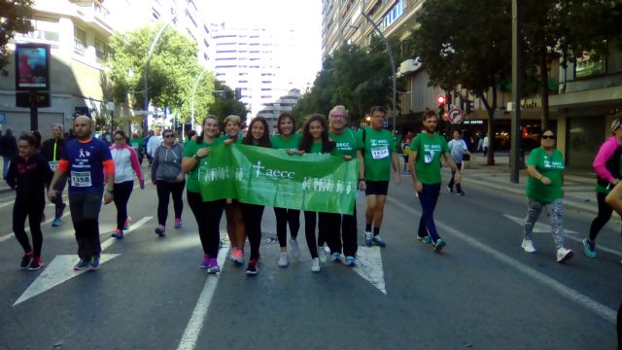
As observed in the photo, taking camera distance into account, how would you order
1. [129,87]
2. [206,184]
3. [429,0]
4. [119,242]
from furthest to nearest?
[129,87], [429,0], [119,242], [206,184]

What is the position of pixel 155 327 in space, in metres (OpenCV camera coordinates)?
(-1.27, 1.24, 4.74)

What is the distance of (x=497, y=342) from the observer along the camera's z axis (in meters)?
4.41

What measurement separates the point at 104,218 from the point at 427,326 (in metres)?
8.29

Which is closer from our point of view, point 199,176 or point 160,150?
point 199,176

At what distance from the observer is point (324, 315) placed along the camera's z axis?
505 centimetres

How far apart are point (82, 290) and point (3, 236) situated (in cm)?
409

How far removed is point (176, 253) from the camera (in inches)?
303

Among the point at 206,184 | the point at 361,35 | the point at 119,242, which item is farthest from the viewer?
the point at 361,35

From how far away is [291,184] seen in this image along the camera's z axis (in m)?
6.84

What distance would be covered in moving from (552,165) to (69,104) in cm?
3672

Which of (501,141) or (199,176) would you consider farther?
(501,141)

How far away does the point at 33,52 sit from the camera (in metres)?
19.2

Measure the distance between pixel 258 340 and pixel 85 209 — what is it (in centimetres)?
308

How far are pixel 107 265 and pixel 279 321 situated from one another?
300cm

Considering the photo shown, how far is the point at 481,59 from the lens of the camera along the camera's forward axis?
2586 centimetres

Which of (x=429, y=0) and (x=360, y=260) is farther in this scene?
(x=429, y=0)

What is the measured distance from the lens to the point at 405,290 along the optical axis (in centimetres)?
587

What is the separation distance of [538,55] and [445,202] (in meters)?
11.7

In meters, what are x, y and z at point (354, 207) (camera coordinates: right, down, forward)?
(0.51, 0.38, 6.81)

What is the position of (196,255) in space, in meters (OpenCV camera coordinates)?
(-1.48, 1.04, 7.54)

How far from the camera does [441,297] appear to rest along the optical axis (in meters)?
5.59

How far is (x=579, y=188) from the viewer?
17.3 m
